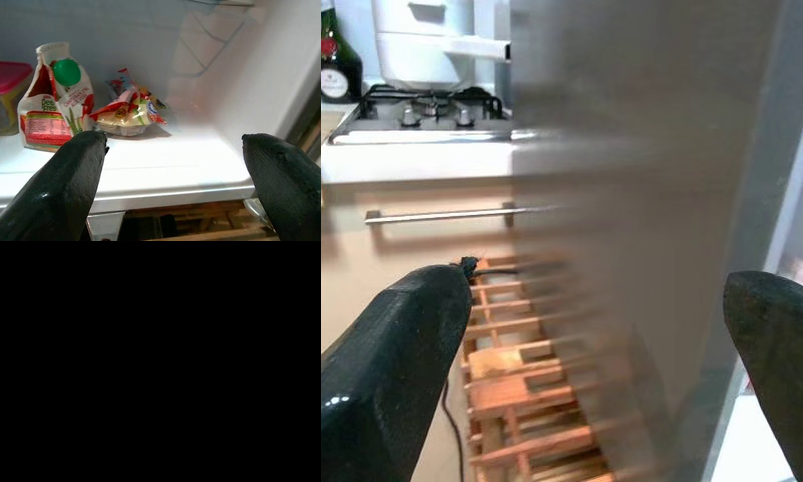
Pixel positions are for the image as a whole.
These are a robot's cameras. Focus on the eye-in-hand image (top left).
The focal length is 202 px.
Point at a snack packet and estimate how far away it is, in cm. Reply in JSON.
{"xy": [128, 113], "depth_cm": 26.3}
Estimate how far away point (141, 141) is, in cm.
27.4
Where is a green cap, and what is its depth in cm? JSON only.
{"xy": [66, 73], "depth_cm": 21.5}
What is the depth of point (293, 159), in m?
0.069
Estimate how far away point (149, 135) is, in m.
0.286
